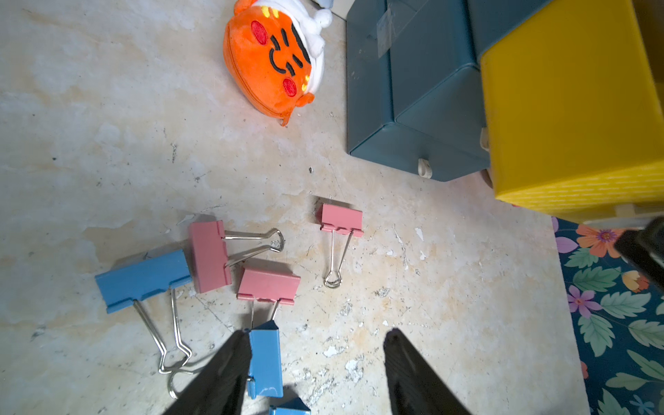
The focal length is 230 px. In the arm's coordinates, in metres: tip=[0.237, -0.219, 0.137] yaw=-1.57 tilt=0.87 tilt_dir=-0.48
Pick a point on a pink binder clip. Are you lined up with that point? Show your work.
Pink binder clip: at (269, 285)
Going straight down, the gripper lands at: (251, 308)
Gap right in the picture ≈ 0.010 m
Gap up in the picture ≈ 0.017 m
Picture right, in the arm's axes = (cos(yaw), sin(yaw)) = (cos(-1.57), sin(-1.57)) = (0.001, -1.000)
Picture up, in the arm's axes = (-sin(yaw), cos(yaw)) = (1.000, 0.001)
Move = gap right * picture right + gap up * picture up = 0.010 * (0.001, -1.000) + 0.017 * (1.000, 0.001) = (0.017, -0.010) m
Target = tip + move = (0.237, -0.219) + (0.017, -0.010) = (0.254, -0.229) m
Length of the move = sqrt(0.017^2 + (-0.010)^2) = 0.01972 m
Lined up (within 0.02 m)? 0.01972 < 0.02, so yes
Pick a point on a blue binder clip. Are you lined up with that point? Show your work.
Blue binder clip: at (265, 359)
Going straight down, the gripper lands at: (251, 308)
Gap right in the picture ≈ 0.009 m
Gap up in the picture ≈ -0.035 m
Picture right, in the arm's axes = (cos(yaw), sin(yaw)) = (cos(-1.57), sin(-1.57)) = (0.001, -1.000)
Picture up, in the arm's axes = (-sin(yaw), cos(yaw)) = (1.000, 0.001)
Move = gap right * picture right + gap up * picture up = 0.009 * (0.001, -1.000) + (-0.035) * (1.000, 0.001) = (-0.035, -0.009) m
Target = tip + move = (0.237, -0.219) + (-0.035, -0.009) = (0.202, -0.228) m
Length of the move = sqrt((-0.035)^2 + (-0.009)^2) = 0.036 m
Lined up (within 0.02 m)? 0.036 >= 0.02, so no
